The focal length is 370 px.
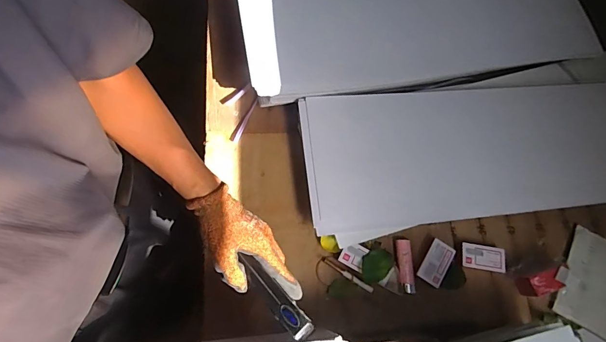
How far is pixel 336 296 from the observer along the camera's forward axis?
0.561m

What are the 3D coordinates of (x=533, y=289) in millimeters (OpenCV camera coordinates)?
(339, 175, 561)

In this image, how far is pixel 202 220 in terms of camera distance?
416mm

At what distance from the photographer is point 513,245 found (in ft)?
1.999

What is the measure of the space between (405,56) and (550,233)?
1.321ft

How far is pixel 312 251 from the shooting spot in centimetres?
57.9

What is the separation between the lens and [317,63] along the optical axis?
0.789 m

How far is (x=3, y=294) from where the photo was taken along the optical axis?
241 millimetres

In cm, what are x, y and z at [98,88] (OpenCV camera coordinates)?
(-21.2, -8.5, 36.8)

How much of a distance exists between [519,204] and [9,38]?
2.225 ft

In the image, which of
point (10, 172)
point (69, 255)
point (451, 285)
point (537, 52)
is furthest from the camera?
point (537, 52)

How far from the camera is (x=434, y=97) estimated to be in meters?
0.639

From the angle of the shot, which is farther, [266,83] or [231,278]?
[266,83]

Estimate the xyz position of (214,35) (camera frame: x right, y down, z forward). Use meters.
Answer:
(-0.175, -0.267, 0.711)

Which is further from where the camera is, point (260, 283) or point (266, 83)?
point (266, 83)

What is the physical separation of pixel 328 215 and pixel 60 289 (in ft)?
1.177

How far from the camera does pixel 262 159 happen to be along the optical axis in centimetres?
61.8

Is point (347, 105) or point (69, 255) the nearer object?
point (69, 255)

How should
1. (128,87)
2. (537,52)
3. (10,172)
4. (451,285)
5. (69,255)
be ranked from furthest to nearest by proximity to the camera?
(537,52)
(451,285)
(128,87)
(69,255)
(10,172)

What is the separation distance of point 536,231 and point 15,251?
2.248 ft

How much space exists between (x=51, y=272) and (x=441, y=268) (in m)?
0.515

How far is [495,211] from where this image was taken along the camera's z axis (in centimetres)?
60.5

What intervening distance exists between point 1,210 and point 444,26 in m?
0.724
